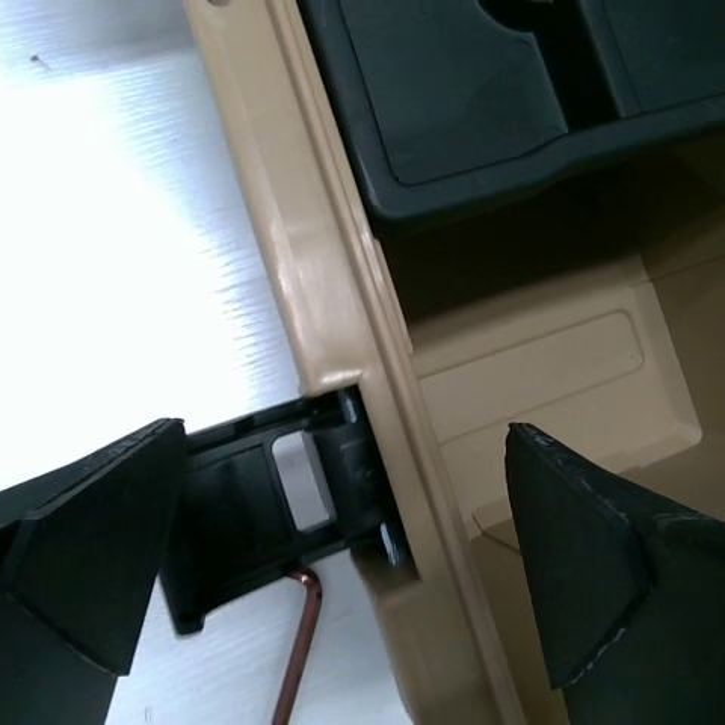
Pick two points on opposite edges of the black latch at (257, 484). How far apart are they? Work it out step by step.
Real size: about 4.8 cm
Opposite edges: (236, 420), (288, 576)
Apparent size = sqrt((288 - 236)^2 + (576 - 420)^2) = 164 px
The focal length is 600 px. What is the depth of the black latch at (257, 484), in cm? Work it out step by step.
Distance from the camera = focal length * real size / apparent size = 600 * 4.8 / 164 = 17.6 cm
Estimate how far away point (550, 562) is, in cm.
11.3
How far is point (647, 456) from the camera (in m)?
0.34
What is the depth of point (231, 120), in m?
0.14
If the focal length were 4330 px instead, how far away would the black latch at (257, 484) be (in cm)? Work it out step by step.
Distance from the camera = focal length * real size / apparent size = 4330 * 4.8 / 164 = 126.7 cm
